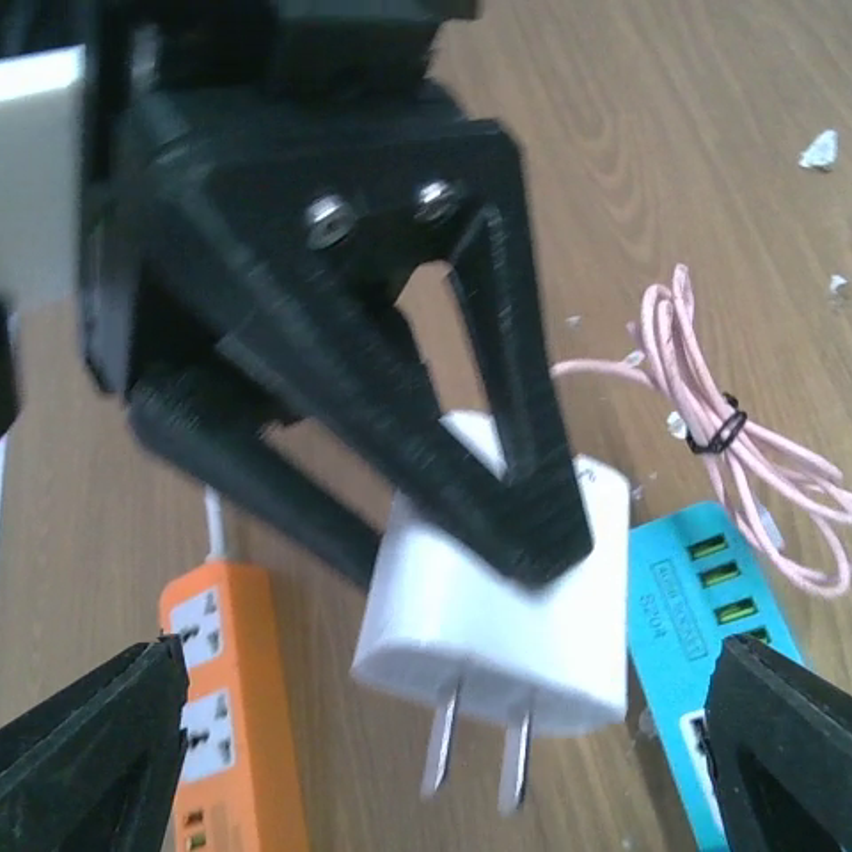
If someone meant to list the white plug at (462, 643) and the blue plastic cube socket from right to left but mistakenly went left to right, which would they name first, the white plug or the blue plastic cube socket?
the white plug
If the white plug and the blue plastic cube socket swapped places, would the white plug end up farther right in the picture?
yes
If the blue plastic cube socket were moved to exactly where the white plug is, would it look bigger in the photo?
yes
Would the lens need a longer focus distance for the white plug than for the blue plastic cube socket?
no
